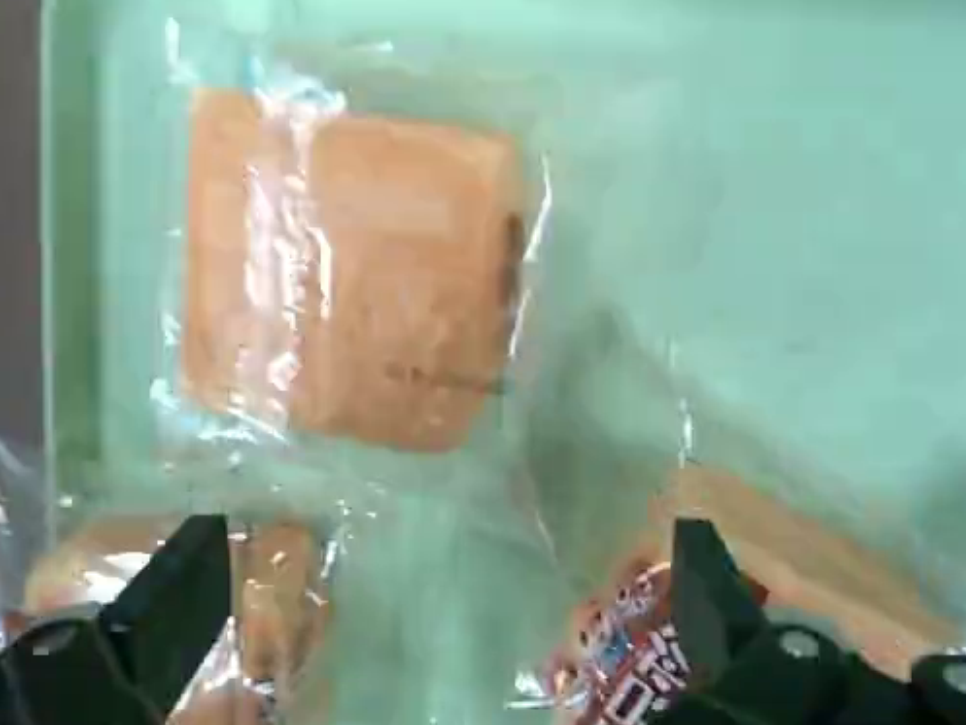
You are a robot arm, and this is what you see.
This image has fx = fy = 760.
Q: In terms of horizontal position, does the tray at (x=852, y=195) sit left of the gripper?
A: No
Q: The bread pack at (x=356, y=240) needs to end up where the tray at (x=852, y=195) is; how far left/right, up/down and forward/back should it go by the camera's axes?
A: Right by 12.3 centimetres / up by 1.1 centimetres / forward by 0.2 centimetres
